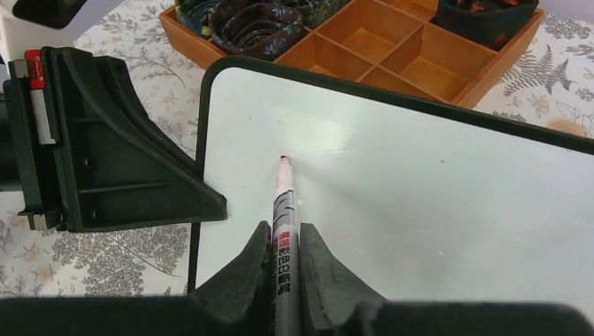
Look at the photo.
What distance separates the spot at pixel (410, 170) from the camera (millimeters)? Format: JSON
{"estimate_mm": 176}
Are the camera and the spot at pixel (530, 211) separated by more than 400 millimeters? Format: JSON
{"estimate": false}
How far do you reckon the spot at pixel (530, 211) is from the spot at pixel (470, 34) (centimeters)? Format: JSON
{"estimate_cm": 29.3}
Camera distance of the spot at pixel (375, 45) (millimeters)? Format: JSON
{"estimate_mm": 471}
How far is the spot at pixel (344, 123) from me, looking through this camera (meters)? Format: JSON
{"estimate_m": 0.181}
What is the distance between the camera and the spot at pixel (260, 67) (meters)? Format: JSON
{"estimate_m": 0.190}
